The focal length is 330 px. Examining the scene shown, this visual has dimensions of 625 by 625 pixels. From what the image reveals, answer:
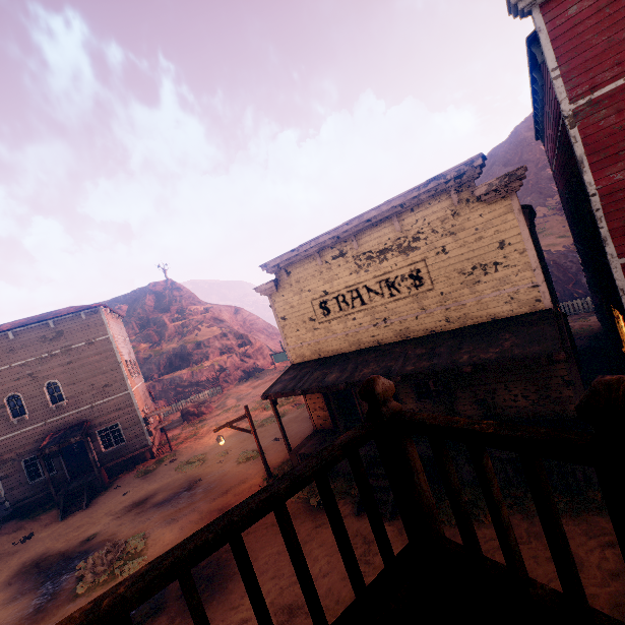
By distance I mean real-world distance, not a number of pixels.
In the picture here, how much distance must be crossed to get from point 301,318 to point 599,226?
396 inches

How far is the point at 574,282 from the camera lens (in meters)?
25.1

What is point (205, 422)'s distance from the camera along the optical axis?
2746cm

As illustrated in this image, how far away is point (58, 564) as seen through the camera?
42.1 ft

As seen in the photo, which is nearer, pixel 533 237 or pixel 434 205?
pixel 434 205

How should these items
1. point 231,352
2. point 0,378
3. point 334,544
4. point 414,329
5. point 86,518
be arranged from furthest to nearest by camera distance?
point 231,352 → point 0,378 → point 86,518 → point 414,329 → point 334,544

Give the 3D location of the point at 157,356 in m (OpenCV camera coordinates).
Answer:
(-21.89, 6.20, 45.77)

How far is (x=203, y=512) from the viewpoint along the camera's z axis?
1309 centimetres

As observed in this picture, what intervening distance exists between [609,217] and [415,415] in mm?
9881

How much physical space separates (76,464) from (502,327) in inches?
1161

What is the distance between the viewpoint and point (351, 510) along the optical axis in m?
10.2

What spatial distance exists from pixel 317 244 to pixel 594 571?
11243 mm

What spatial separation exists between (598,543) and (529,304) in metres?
5.67

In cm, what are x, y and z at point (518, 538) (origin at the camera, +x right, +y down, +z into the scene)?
(468, 512, 728)

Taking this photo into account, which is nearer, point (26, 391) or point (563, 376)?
point (563, 376)

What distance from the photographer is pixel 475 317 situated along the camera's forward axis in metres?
10.2

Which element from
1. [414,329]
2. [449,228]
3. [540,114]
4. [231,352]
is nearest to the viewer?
[449,228]

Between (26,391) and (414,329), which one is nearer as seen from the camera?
(414,329)

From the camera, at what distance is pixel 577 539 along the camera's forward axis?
6.80 metres

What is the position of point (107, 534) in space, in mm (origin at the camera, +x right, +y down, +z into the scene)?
(-8888, 9607, 13960)

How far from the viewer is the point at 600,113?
7825 millimetres

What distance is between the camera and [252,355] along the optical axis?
151 ft

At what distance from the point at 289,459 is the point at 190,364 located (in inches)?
1297
